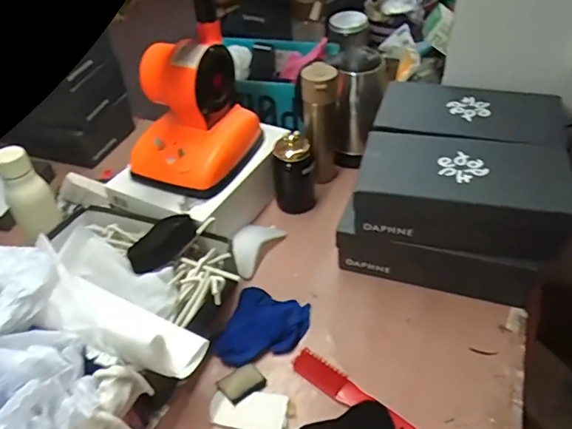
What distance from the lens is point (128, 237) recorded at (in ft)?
2.717

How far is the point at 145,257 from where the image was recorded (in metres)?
0.710

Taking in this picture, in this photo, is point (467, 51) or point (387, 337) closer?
point (387, 337)

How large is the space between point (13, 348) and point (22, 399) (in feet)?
0.332

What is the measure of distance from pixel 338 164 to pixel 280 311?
40.0cm

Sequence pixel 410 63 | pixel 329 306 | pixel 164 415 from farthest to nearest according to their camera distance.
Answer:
pixel 410 63
pixel 329 306
pixel 164 415

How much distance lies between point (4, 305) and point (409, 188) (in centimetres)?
54.2

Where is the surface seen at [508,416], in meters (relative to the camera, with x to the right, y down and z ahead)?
(0.288, 0.262, 0.631)

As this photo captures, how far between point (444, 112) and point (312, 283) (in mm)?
363

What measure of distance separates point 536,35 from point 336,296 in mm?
529

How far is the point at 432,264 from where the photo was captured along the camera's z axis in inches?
29.74

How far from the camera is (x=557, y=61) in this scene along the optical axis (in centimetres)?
79.2

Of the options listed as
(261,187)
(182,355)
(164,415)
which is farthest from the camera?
(261,187)

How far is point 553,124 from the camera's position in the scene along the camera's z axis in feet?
2.665

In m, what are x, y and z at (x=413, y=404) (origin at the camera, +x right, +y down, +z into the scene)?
(0.171, 0.254, 0.651)

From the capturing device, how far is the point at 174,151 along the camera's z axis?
82.7 cm

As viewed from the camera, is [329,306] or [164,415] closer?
[164,415]

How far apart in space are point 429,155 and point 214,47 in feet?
1.266

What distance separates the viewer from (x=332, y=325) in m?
0.750

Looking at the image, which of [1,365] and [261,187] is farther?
[261,187]

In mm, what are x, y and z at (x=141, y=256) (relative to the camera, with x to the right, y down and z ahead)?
(-210, 61, 707)

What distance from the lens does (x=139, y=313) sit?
64.6 cm

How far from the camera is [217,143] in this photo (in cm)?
83.7
